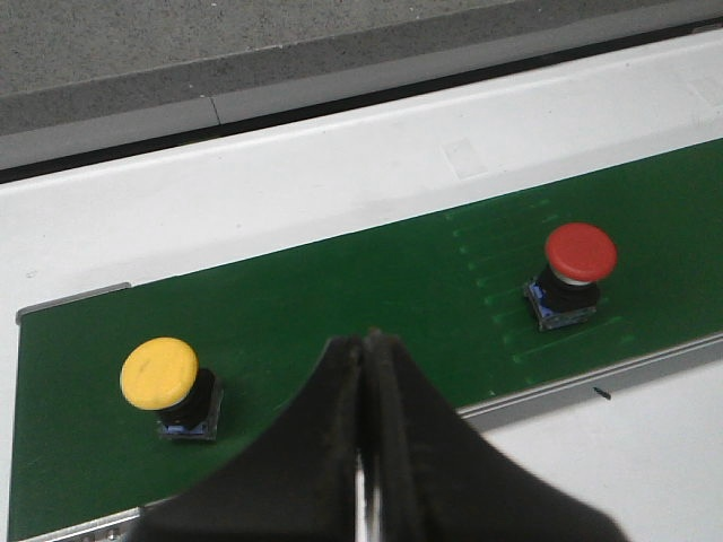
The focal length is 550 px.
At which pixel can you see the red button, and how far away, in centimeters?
[575,272], 31.7 centimeters

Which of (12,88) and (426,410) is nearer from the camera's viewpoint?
(426,410)

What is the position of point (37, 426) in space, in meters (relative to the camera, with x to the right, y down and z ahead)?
(-0.199, 0.110, 0.342)

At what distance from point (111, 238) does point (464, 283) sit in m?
0.321

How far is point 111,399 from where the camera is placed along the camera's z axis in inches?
13.76

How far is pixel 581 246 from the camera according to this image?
1.062 feet

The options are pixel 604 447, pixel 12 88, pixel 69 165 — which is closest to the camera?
pixel 604 447

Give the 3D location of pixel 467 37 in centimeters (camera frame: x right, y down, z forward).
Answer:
(10.1, -20.1, 53.7)

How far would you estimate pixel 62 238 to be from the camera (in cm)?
50.4

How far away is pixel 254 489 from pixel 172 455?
29.9 centimetres

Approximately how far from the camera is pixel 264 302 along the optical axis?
0.384 meters

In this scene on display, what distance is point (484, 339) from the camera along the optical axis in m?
0.361

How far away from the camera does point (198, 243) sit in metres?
0.496

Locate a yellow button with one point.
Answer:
[165,385]

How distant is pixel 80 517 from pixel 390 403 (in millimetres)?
304

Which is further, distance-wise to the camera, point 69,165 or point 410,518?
point 69,165

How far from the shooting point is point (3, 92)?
0.473 m

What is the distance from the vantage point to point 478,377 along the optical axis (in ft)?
1.138

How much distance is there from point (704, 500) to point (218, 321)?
1.125 ft
